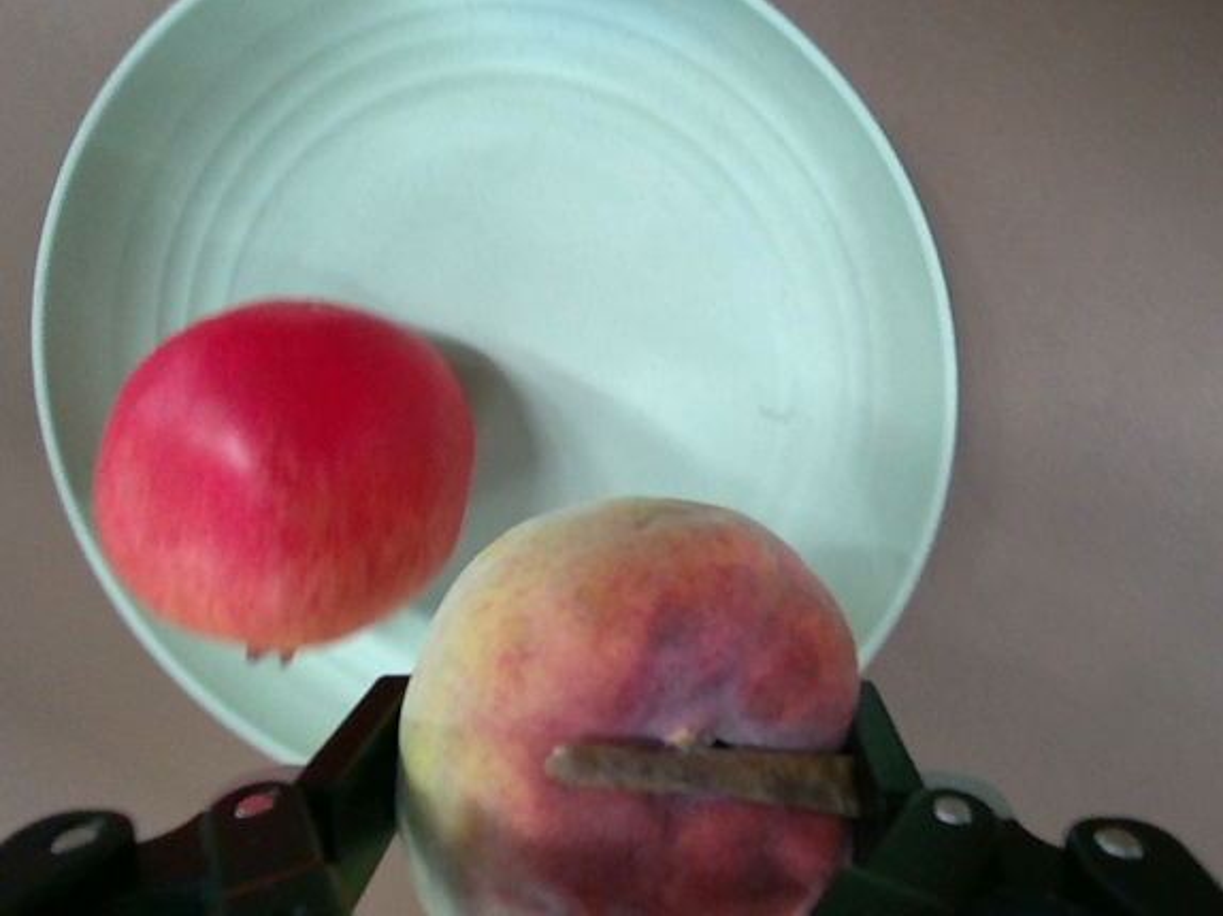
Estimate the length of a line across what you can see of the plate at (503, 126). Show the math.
Real span ≈ 21.9 cm
Edge pixels: (36, 385), (928, 228)
Apparent span = √((928 − 36)² + (385 − 228)²) = 906 px
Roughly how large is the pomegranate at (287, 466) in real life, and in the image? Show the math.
Real span ≈ 7.3 cm
Edge pixels: (225, 638), (345, 307)
Apparent span = √((345 − 225)² + (638 − 307)²) = 352 px
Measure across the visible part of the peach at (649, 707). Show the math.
Real span ≈ 7.0 cm
Edge pixels: (404, 704), (852, 710)
Apparent span = √((852 − 404)² + (710 − 704)²) = 448 px
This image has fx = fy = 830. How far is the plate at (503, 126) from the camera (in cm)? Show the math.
Depth = focal length × real span / apparent span = 830 × 21.9 / 906 = 20.1 cm
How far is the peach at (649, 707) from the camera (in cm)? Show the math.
Depth = focal length × real span / apparent span = 830 × 7.0 / 448 = 13.0 cm
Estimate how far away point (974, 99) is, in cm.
19.7
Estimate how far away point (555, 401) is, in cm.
21.6
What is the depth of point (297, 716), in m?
0.225
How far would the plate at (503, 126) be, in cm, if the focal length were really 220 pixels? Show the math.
Depth = focal length × real span / apparent span = 220 × 21.9 / 906 = 5.3 cm
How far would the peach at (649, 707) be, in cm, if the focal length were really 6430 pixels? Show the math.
Depth = focal length × real span / apparent span = 6430 × 7.0 / 448 = 100.5 cm
